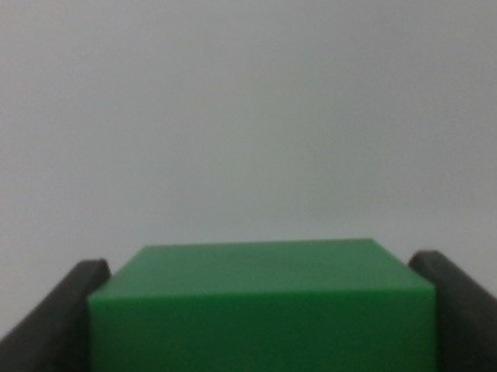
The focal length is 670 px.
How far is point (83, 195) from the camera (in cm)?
19.2
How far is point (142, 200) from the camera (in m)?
0.192
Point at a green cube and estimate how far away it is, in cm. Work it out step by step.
Position in the image: (285, 324)
Opposite edges: (90, 323), (434, 323)
Apparent span = 434 - 90 = 344 px
True span ≈ 5.1 cm
Distance from the camera = focal length · true span / apparent span = 670 · 5.1 / 344 = 9.9 cm
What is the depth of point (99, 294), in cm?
10.2
